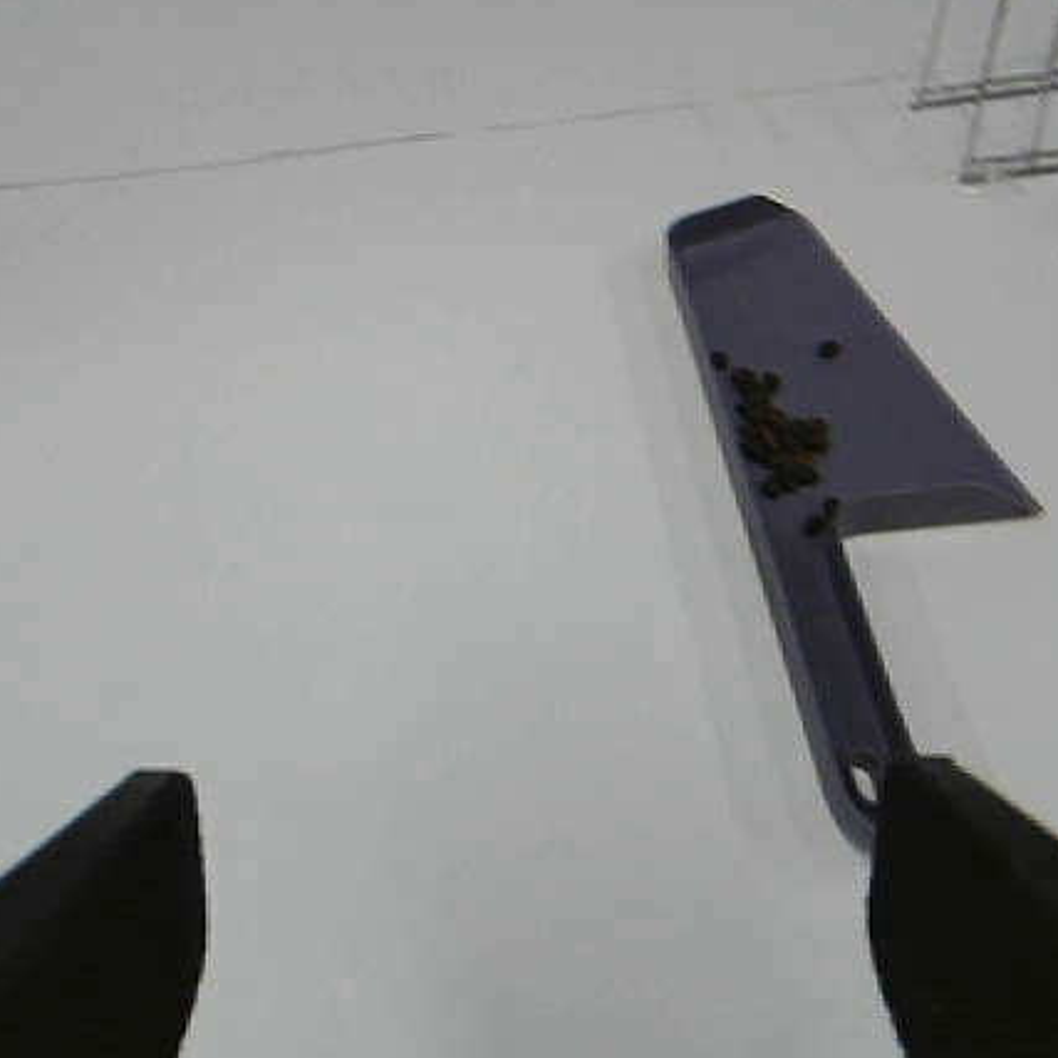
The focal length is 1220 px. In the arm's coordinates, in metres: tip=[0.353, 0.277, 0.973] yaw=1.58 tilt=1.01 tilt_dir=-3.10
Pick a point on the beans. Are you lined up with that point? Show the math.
Beans: at (784, 442)
Going straight down, the gripper lands: below the image
Gap right in the image ≈ 0.102 m
Gap up in the image ≈ 0.292 m
Image right, in the arm's axes = (cos(yaw), sin(yaw)) = (cos(1.58), sin(1.58)) = (-0.009, 1.000)
Image up, in the arm's axes = (-sin(yaw), cos(yaw)) = (-1.000, -0.009)
Move = gap right * image right + gap up * image up = 0.102 * (-0.009, 1.000) + 0.292 * (-1.000, -0.009) = (-0.293, 0.099) m
Goal = tip + move = (0.353, 0.277) + (-0.293, 0.099) = (0.060, 0.376) m
Length of the move = sqrt((-0.293)^2 + 0.099^2) = 0.309 m
Lined up (within 0.02 m)? 0.309 >= 0.02, so no
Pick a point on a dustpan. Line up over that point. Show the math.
Dustpan: at (908, 447)
Going straight down, the gripper lands: below the image
Gap right in the image ≈ 0.154 m
Gap up in the image ≈ 0.290 m
Image right, in the arm's axes = (cos(yaw), sin(yaw)) = (cos(1.58), sin(1.58)) = (-0.009, 1.000)
Image up, in the arm's axes = (-sin(yaw), cos(yaw)) = (-1.000, -0.009)
Move = gap right * image right + gap up * image up = 0.154 * (-0.009, 1.000) + 0.290 * (-1.000, -0.009) = (-0.291, 0.151) m
Goal = tip + move = (0.353, 0.277) + (-0.291, 0.151) = (0.062, 0.428) m
Length of the move = sqrt((-0.291)^2 + 0.151^2) = 0.328 m
Lined up already (within 0.02 m)? 0.328 >= 0.02, so no
